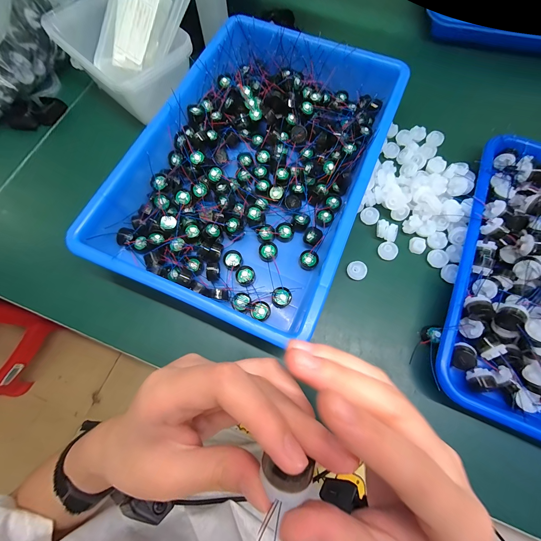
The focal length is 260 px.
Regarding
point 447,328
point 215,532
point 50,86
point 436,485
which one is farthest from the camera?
point 50,86

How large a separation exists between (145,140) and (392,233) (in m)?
0.29

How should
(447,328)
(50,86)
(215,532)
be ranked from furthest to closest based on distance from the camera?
1. (50,86)
2. (215,532)
3. (447,328)

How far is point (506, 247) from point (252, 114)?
0.33 metres

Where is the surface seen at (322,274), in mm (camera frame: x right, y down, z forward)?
(47, 3, 230)

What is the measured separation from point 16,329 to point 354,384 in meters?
1.43

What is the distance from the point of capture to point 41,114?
0.36 meters

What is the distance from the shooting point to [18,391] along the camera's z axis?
3.082 ft

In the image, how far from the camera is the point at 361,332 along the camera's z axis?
0.27 metres

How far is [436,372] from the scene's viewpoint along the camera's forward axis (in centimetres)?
23.6

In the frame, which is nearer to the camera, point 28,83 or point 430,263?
point 430,263

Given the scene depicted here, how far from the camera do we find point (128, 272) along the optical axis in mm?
246

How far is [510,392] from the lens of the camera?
0.778 feet

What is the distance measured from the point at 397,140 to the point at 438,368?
0.959 feet

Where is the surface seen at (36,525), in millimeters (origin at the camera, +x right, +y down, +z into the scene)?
(-201, 218, 219)

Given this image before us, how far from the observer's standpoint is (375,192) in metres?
0.30

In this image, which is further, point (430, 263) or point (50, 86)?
point (50, 86)

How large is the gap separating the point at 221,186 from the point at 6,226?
29.2 cm

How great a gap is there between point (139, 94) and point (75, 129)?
0.509 ft

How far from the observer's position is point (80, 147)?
39.4 cm

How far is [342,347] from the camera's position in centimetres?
26.7

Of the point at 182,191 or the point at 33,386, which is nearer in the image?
the point at 182,191

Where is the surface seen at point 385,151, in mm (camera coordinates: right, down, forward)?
(152, -158, 338)
